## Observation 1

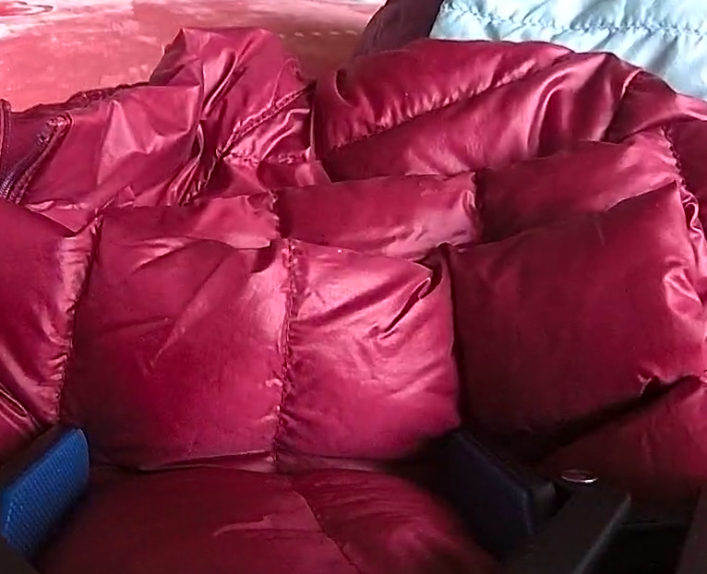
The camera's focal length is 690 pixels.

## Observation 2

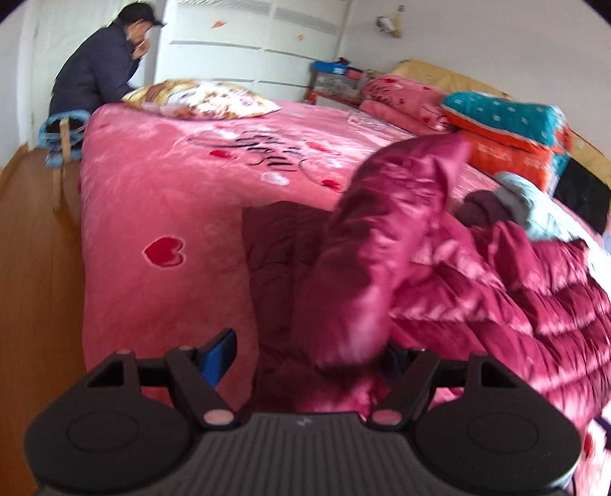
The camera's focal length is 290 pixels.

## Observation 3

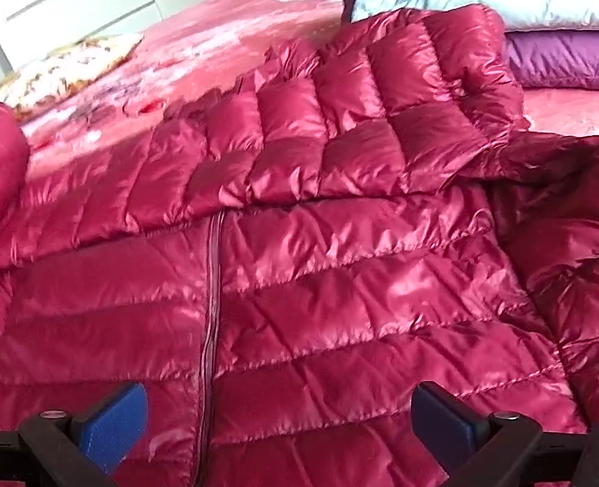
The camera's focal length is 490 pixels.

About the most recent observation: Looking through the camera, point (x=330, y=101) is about 14 in away.
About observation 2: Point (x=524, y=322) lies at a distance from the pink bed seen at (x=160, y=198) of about 15 in.
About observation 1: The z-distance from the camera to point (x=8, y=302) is 4 in.
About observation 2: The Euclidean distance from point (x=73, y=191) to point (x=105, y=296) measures 45 in.
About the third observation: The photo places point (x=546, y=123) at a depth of 13 in.
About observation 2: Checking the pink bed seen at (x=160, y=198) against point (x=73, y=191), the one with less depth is the pink bed seen at (x=160, y=198).
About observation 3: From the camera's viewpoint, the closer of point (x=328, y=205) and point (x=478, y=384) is point (x=478, y=384).
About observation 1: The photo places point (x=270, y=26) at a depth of 16 in.
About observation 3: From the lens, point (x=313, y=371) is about 7 in away.
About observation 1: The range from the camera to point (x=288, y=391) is 5 in.
